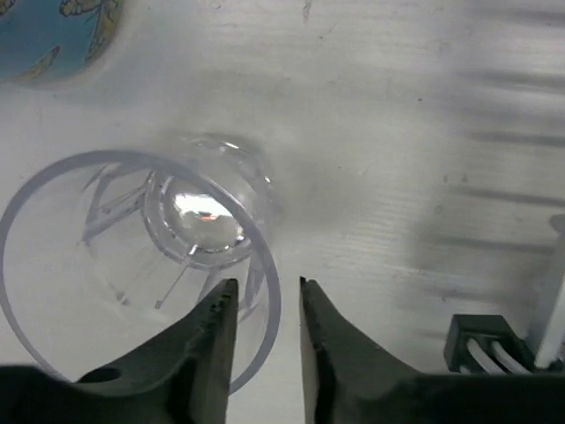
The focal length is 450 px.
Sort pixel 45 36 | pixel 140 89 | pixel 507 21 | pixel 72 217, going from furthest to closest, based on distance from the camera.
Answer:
pixel 72 217 > pixel 140 89 > pixel 507 21 > pixel 45 36

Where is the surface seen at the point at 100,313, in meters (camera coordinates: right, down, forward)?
(-0.097, 0.054, 0.237)

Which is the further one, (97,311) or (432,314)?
(97,311)

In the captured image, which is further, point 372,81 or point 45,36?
point 372,81

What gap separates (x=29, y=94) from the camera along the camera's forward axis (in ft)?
0.676

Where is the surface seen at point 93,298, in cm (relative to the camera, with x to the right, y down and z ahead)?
(-10.0, 4.6, 23.5)

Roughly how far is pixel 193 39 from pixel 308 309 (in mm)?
129

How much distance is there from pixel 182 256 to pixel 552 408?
19.9 cm

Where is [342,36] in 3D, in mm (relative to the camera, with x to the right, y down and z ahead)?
(24, -70, 183)

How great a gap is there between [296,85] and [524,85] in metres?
0.092

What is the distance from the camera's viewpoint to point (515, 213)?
0.196m

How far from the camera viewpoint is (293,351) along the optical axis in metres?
0.231

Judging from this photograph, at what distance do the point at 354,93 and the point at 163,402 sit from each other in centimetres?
15.6

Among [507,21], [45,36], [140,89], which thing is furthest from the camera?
[140,89]

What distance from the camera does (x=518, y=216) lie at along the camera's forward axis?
196 mm

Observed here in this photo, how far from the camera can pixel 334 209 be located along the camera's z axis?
0.205m

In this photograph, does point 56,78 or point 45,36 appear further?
point 56,78

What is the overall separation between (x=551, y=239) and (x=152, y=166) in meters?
0.185

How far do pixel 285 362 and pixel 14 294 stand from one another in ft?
0.496

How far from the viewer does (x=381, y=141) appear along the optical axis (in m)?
0.194

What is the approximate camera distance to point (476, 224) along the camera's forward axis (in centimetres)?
20.0

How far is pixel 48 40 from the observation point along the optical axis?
15.1 cm

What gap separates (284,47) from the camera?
7.38 inches
